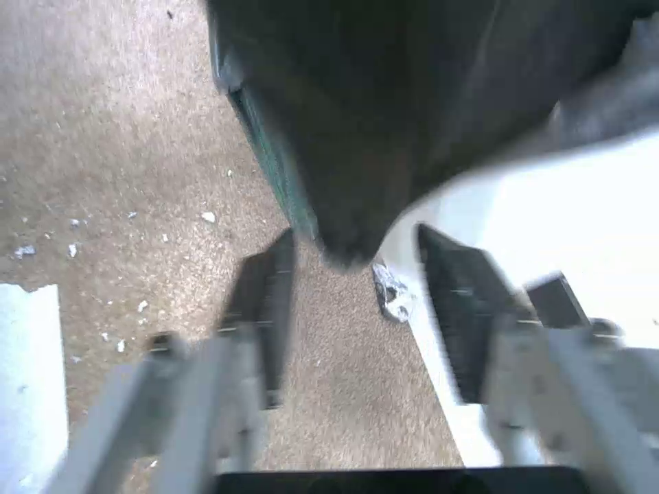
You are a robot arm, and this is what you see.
Measured from the camera, the closer of point (x=97, y=386) and point (x=364, y=281) is point (x=97, y=386).
Point (x=233, y=263) has a depth from the camera of 353 mm.
In the real scene, point (x=364, y=281) and point (x=233, y=263) are separated by 155 mm, point to point.
